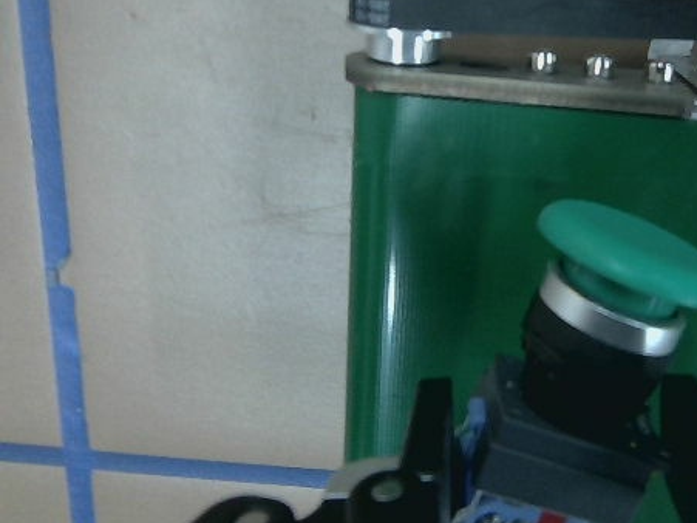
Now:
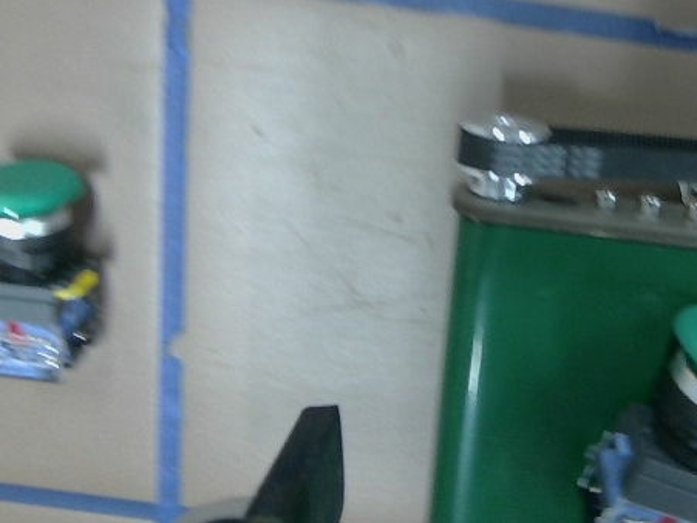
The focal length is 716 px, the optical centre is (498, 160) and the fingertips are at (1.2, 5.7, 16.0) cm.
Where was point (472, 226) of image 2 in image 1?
[366, 98]
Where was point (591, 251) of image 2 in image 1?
[520, 123]
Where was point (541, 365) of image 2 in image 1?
[466, 272]
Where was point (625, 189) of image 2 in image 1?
[570, 51]
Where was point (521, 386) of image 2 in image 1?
[443, 295]
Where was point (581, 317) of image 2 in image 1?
[514, 207]
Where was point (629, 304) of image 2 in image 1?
[574, 188]
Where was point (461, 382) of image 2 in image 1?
[370, 297]
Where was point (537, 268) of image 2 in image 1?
[453, 147]
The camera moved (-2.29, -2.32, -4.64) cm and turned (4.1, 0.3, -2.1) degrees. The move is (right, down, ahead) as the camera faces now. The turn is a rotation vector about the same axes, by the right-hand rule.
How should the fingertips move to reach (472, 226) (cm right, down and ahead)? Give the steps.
In image 1: (366, 98)
Lens distortion: small
Corrected for the turn = (366, 98) rotated by (-4.1, -0.3, 2.1) degrees = (364, 144)
Shift in x = 364 - 472 = -108 px
Pixels from centre = 364 - 498 = -134 px
Depth = (focal length * move right - pixels from centre * move ahead) / shift = (716 * (-2.29) - (-134) * (-4.64)) / (-108) = (-1639.64 - 621.76) / (-108) = -2261.4 / (-108) = 20.9 cm
Right of the camera = (x - centre x) * depth / focal length = (472 - 498) * 20.9 / 716 = -0.8 cm
Down from the camera = (y - centre y) * depth / focal length = (226 - 160) * 20.9 / 716 = 1.9 cm
From the fingertips = (right, down, depth) - fingertips = (-0.8, 1.9, 20.9) - (1.2, 5.7, 16.0) = (-2.0, -3.8, 4.9) cm
Is that point where the fingertips would close? no
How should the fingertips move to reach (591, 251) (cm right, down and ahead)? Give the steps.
In image 1: (520, 123)
Lens distortion: small
Corrected for the turn = (520, 123) rotated by (-4.1, -0.3, 2.1) degrees = (517, 175)
Shift in y = 175 - 251 = -76 px
Pixels from centre = 175 - 160 = 15 px
Depth = (focal length * move down - pixels from centre * move ahead) / shift = (716 * (-2.32) - 15 * (-4.64)) / (-76) = (-1661.12 - (-69.6)) / (-76) = -1591.52 / (-76) = 20.9 cm
Right of the camera = (x - centre x) * depth / focal length = (591 - 498) * 20.9 / 716 = 2.7 cm
Down from the camera = (y - centre y) * depth / focal length = (251 - 160) * 20.9 / 716 = 2.7 cm
From the fingertips = (right, down, depth) - fingertips = (2.7, 2.7, 20.9) - (1.2, 5.7, 16.0) = (1.5, -3.0, 4.9) cm
Is that point where the fingertips would close? no
